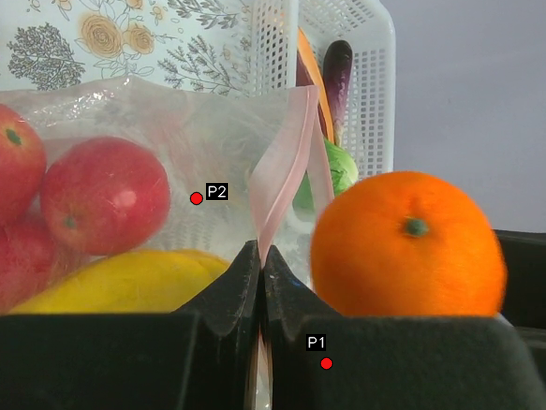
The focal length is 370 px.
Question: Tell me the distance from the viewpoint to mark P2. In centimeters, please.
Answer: 35.3

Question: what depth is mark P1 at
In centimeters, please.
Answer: 3.0

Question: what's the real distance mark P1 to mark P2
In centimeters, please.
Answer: 33.3

